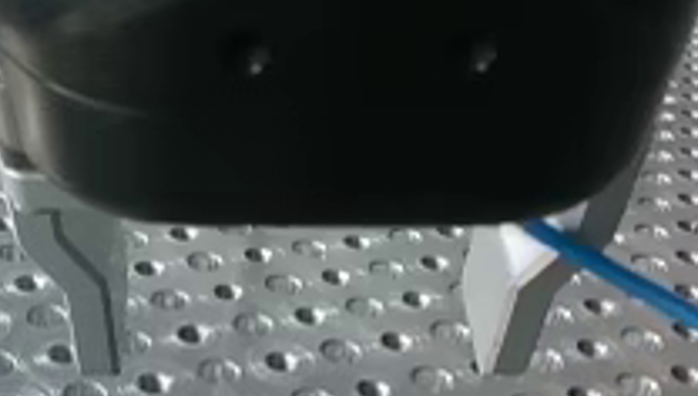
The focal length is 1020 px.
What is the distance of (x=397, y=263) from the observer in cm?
25.5

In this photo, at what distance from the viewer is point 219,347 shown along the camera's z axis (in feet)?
0.688

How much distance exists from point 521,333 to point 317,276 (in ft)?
0.269

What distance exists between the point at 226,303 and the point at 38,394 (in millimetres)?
52

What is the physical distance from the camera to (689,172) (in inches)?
13.35

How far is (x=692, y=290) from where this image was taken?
26.9 cm

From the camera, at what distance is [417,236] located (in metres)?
0.270

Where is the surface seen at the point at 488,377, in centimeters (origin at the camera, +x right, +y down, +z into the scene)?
(2.9, 3.8, 21.7)

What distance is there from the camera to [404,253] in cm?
26.1

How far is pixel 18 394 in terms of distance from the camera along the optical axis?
7.27 inches

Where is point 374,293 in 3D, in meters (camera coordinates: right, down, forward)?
(0.006, 0.022, 0.240)

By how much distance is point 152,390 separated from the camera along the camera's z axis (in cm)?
19.3

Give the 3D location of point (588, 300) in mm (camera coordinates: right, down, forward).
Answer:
(58, 25, 254)

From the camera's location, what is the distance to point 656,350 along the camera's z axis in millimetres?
237
